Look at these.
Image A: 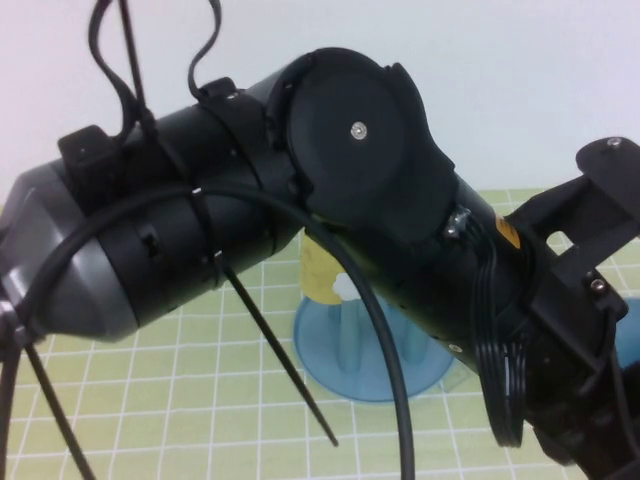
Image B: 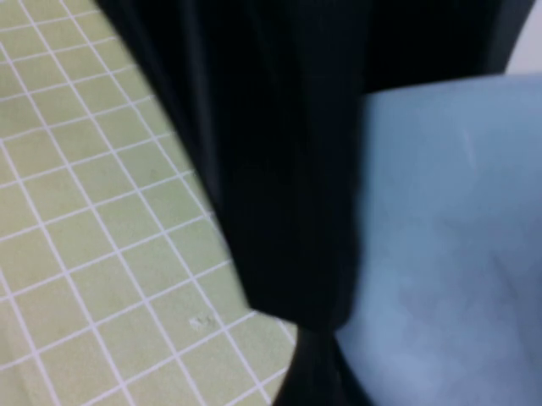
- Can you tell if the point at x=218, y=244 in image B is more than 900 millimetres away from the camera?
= no
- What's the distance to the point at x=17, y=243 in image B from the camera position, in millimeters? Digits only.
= 408
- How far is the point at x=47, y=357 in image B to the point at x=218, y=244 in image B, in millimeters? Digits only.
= 151
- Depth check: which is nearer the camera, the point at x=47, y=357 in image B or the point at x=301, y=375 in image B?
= point at x=301, y=375 in image B
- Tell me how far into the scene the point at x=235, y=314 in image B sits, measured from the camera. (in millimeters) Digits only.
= 394
